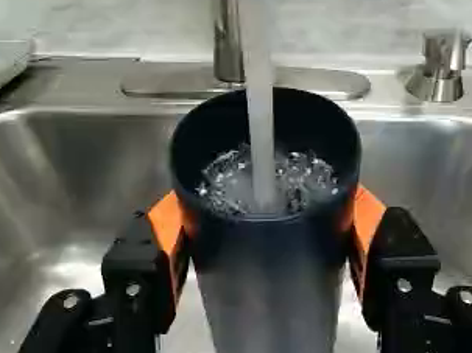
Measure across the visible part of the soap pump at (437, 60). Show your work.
True size ≈ 6.6 cm
Endpoints: (431, 101), (442, 30)
Size in pixels = sqrt((442 - 431)^2 + (101 - 30)^2) = 72 px
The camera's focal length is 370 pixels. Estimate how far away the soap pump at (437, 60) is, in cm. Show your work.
Distance from the camera = focal length * true size / size in pixels = 370 * 6.6 / 72 = 33.9 cm
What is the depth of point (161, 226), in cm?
14.2
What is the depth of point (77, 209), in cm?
41.2
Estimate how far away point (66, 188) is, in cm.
40.0
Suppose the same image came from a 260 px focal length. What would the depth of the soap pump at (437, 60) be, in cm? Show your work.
Distance from the camera = focal length * true size / size in pixels = 260 * 6.6 / 72 = 23.8 cm
